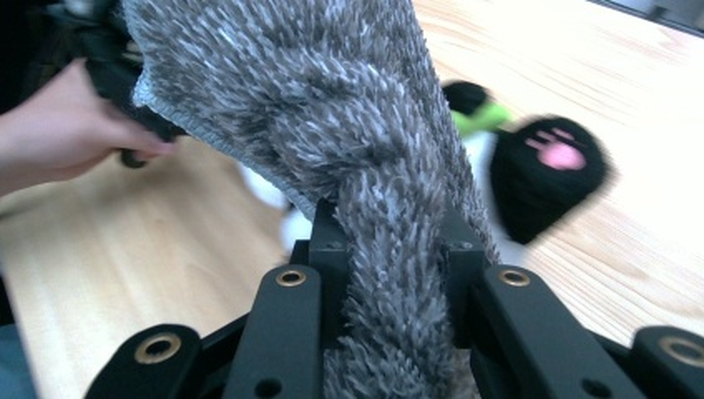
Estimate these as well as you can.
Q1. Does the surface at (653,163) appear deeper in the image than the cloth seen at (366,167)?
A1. Yes.

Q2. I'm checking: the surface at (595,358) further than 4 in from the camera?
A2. No.

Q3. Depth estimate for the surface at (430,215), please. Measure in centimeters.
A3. 8.1

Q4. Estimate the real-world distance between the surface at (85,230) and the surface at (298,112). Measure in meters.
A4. 0.324

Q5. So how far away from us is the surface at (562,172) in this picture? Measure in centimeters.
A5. 15.3

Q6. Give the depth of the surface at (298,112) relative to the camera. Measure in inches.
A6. 3.5

